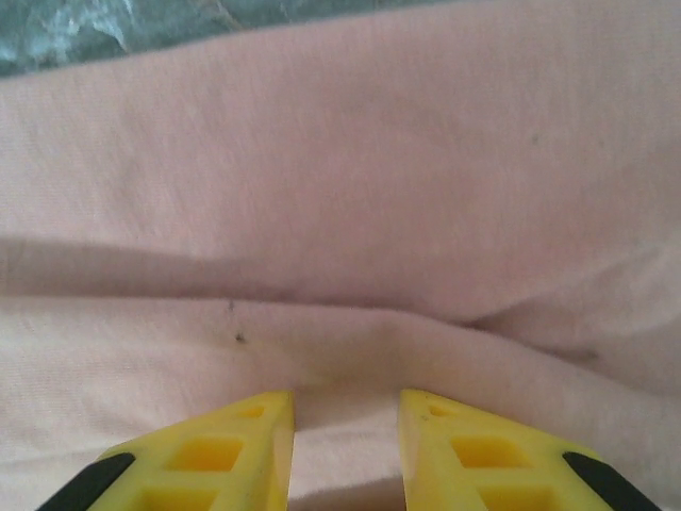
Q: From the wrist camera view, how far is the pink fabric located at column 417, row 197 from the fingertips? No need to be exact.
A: 5 cm
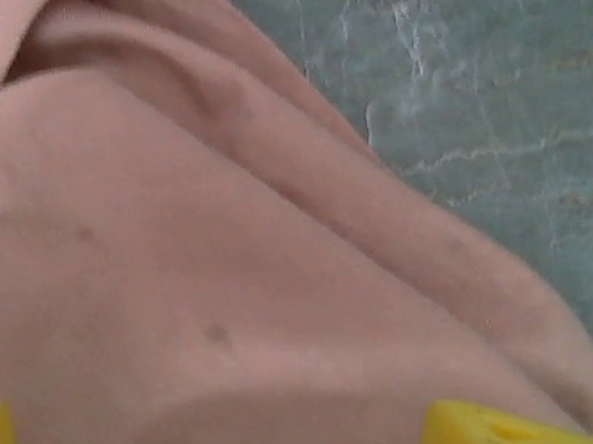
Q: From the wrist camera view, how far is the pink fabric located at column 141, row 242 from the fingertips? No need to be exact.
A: 4 cm
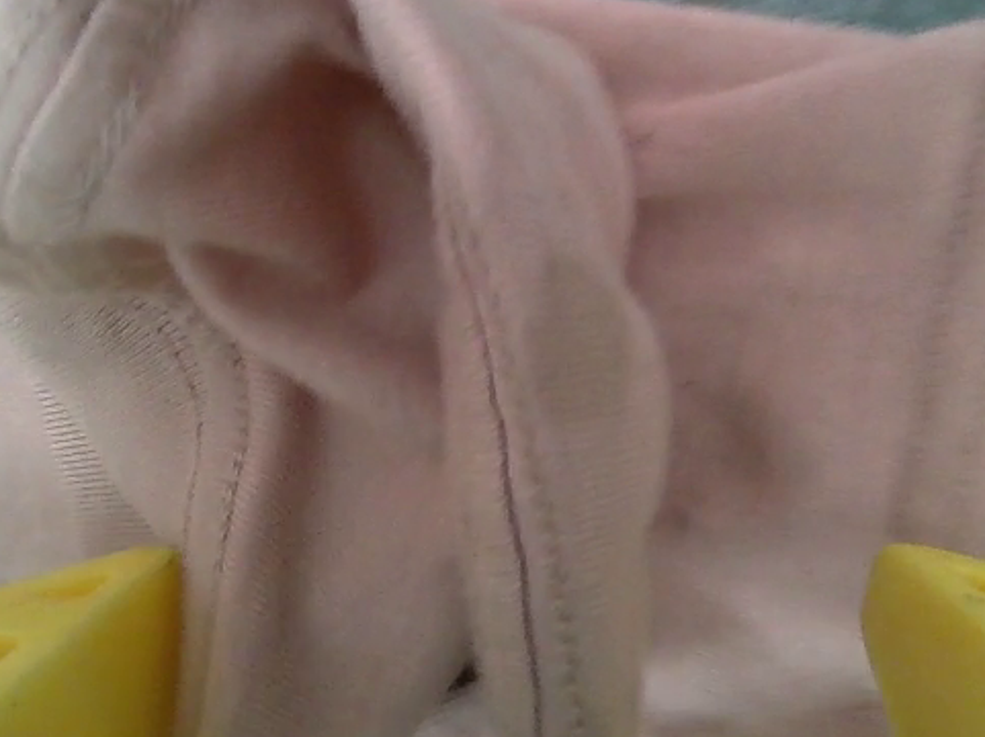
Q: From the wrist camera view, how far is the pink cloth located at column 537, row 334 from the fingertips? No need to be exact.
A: 3 cm
